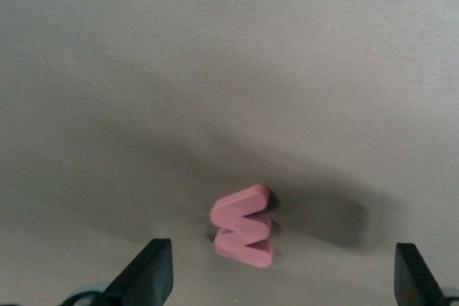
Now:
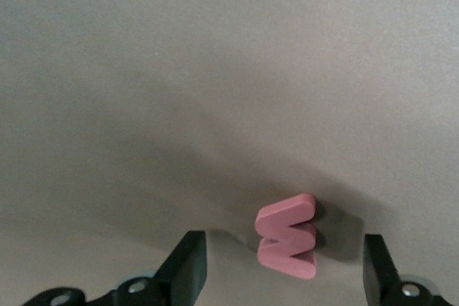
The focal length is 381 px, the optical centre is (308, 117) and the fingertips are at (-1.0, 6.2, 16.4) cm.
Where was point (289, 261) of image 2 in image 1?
[244, 250]
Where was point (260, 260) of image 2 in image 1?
[216, 250]
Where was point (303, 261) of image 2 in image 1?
[259, 250]
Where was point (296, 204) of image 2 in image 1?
[248, 196]
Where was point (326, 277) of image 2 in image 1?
[283, 265]
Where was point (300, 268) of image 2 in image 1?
[256, 257]
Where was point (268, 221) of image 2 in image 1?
[223, 212]
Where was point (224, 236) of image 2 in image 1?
[181, 227]
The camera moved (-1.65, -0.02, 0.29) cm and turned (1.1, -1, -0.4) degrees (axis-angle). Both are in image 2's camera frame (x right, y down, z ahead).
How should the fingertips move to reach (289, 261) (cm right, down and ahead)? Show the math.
In image 1: (244, 250)
Lens distortion: small
With the camera's turn undone = (244, 250) rotated by (-1.1, 1, 0.4) degrees = (249, 257)
Parallax in x = 249 - 289 = -40 px
Pixels from centre = 249 - 308 = -59 px
Depth = (focal length · move right - pixels from centre · move ahead) / parallax = (381 · (-1.65) - (-59) · 0.29) / (-40) = (-628.65 - (-17.11)) / (-40) = -611.54 / (-40) = 15.3 cm
Right of the camera = (x - centre x) · depth / focal length = (289 - 308) · 15.3 / 381 = -0.8 cm
Down from the camera = (y - centre y) · depth / focal length = (261 - 117) · 15.3 / 381 = 5.8 cm
From the fingertips = (right, down, depth) - fingertips = (-0.8, 5.8, 15.3) - (-1.0, 6.2, 16.4) = (0.2, -0.4, -1.1) cm
If I closed now, would that point be between the fingertips? yes
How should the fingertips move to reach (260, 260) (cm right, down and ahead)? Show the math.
In image 1: (216, 250)
Lens distortion: small
With the camera's turn undone = (216, 250) rotated by (-1.1, 1, 0.4) degrees = (221, 257)
Parallax in x = 221 - 260 = -39 px
Pixels from centre = 221 - 308 = -87 px
Depth = (focal length · move right - pixels from centre · move ahead) / parallax = (381 · (-1.65) - (-87) · 0.29) / (-39) = (-628.65 - (-25.23)) / (-39) = -603.42 / (-39) = 15.5 cm
Right of the camera = (x - centre x) · depth / focal length = (260 - 308) · 15.5 / 381 = -2.0 cm
Down from the camera = (y - centre y) · depth / focal length = (260 - 117) · 15.5 / 381 = 5.8 cm
From the fingertips = (right, down, depth) - fingertips = (-2.0, 5.8, 15.5) - (-1.0, 6.2, 16.4) = (-1.0, -0.4, -0.9) cm
If I closed now, would that point be between the fingertips? yes
